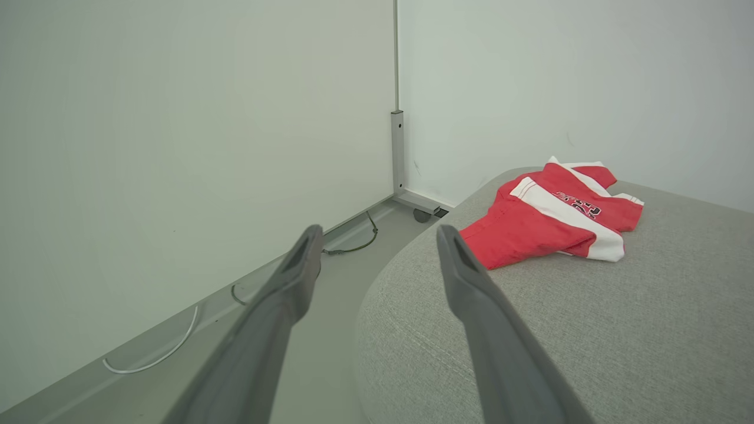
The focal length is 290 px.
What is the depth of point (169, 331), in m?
0.630
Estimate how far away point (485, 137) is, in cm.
78.8
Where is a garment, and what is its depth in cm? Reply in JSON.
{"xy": [554, 214], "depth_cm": 33.6}
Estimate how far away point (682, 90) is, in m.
0.494
